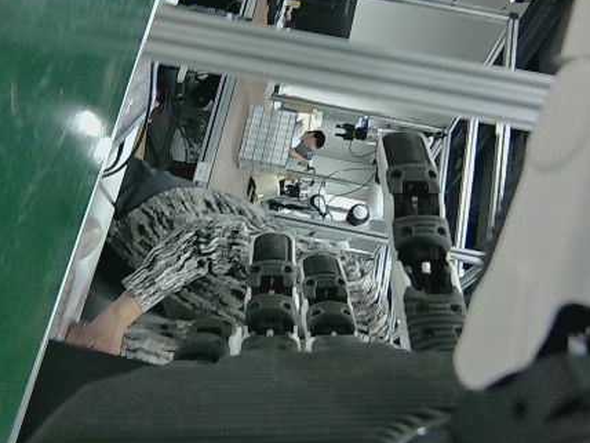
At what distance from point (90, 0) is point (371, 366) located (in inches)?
13.37

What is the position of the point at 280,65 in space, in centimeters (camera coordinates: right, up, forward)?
(-1.6, 17.5, 71.1)

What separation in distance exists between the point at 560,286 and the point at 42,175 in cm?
32.5

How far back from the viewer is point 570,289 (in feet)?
0.322

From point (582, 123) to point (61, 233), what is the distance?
14.66 inches

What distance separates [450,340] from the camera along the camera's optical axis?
184 millimetres

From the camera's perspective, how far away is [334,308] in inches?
9.11

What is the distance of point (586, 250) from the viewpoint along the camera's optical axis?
0.323 ft

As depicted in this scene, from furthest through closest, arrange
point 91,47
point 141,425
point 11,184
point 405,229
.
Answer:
point 91,47, point 11,184, point 405,229, point 141,425

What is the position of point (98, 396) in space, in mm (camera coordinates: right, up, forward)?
(-31, -27, 102)

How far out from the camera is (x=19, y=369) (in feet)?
1.306

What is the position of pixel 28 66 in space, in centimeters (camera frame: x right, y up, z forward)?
(-13.4, 7.8, 31.6)

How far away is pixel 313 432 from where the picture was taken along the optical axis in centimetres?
9.3

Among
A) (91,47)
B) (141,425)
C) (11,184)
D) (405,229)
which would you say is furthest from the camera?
(91,47)

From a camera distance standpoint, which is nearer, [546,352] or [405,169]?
[546,352]

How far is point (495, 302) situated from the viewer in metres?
0.107

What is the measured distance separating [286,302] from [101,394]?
13.0 centimetres

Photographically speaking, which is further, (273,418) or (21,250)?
(21,250)

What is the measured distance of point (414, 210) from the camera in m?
0.221

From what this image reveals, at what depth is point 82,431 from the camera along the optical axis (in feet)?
0.312

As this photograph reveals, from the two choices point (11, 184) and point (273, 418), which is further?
point (11, 184)

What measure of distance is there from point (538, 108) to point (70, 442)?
711 millimetres

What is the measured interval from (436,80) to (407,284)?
544mm
